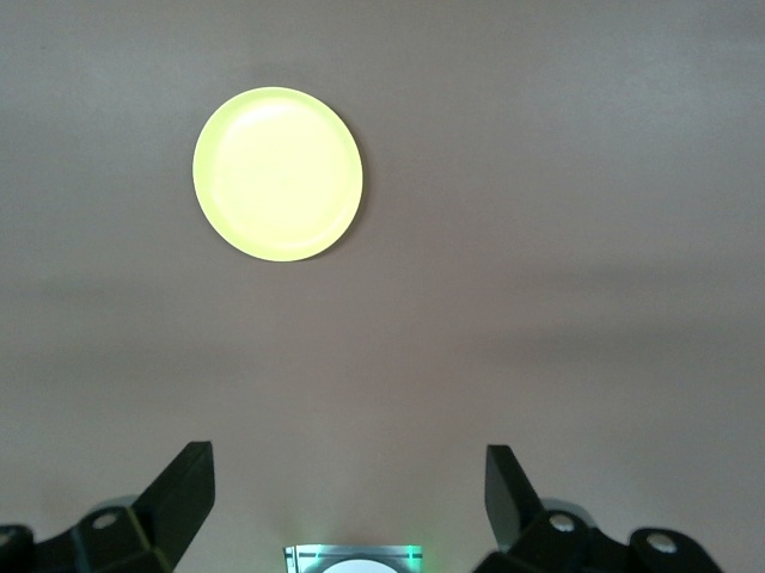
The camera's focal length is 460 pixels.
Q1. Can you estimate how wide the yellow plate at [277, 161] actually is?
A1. 0.185 meters

